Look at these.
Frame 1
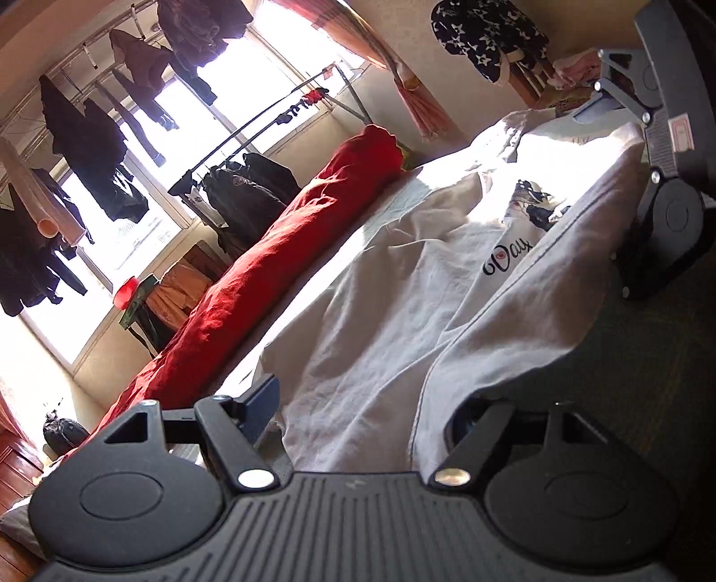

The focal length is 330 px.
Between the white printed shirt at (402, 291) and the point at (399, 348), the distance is 9 centimetres.
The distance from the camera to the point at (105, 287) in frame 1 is 206 centimetres.
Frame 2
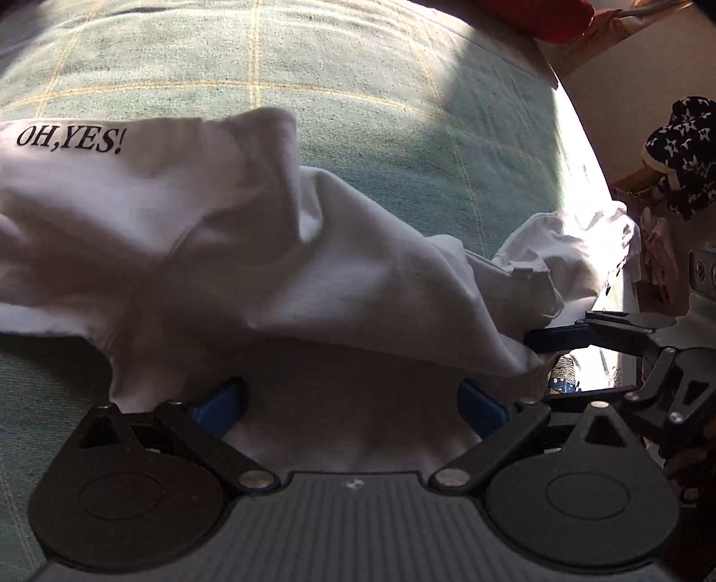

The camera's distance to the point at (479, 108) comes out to 28 centimetres.
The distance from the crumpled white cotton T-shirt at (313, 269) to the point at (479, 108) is 29 centimetres.
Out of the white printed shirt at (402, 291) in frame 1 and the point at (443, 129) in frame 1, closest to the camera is the white printed shirt at (402, 291) in frame 1.
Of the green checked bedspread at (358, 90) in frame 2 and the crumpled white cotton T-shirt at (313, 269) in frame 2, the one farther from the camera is the green checked bedspread.
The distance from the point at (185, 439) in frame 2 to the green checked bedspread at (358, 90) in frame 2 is 25 centimetres.
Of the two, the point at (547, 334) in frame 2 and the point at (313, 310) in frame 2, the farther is the point at (547, 334) in frame 2.
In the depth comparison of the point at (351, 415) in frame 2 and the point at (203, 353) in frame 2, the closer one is the point at (203, 353) in frame 2.
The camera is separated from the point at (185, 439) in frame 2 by 7 centimetres.
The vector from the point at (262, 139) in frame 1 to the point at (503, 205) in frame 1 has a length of 260 centimetres.
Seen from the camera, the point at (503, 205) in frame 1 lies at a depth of 35 centimetres.
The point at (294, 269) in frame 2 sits 12 centimetres from the camera.
